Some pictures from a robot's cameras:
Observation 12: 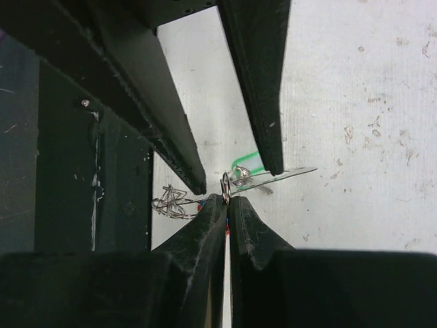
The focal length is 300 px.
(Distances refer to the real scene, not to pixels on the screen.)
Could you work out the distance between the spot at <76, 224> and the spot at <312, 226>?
About 28cm apart.
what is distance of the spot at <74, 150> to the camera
I'd estimate 36cm.
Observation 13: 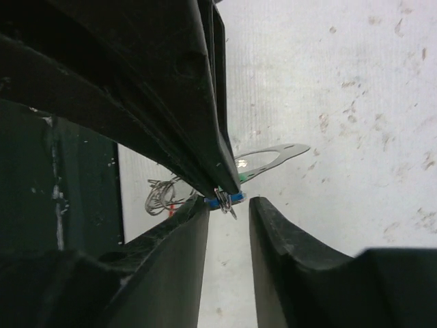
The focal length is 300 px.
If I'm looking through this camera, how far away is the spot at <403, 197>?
I'd say 33cm.
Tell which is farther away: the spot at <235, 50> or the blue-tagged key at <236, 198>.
The spot at <235, 50>, by depth.
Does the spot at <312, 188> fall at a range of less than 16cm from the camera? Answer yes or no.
no
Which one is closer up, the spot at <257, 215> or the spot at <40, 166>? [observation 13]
the spot at <257, 215>
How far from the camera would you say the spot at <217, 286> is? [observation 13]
Maybe 33cm.
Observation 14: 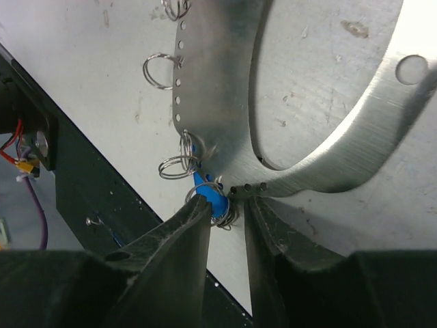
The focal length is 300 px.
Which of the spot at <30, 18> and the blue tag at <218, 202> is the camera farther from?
I think the spot at <30, 18>.
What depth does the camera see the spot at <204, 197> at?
About 15cm.
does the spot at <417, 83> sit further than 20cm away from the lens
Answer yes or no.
no
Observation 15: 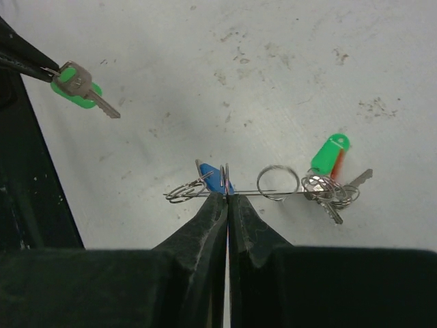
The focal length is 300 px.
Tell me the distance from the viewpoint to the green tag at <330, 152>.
It's roughly 30cm from the lens.
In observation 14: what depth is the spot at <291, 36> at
The spot at <291, 36> sits about 12cm away.
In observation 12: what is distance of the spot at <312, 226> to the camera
34cm from the camera.
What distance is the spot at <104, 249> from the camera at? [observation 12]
The spot at <104, 249> sits about 35cm away.
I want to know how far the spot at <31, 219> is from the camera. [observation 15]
Estimated at 36cm.
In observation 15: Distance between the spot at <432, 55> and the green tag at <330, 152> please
~15cm
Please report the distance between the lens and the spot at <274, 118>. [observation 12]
The depth is 10cm.
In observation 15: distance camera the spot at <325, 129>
The spot at <325, 129> sits about 31cm away.
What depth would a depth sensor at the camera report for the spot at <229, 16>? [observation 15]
Roughly 35cm.
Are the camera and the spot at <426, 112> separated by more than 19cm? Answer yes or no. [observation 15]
yes
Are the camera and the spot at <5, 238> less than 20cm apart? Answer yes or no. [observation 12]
no
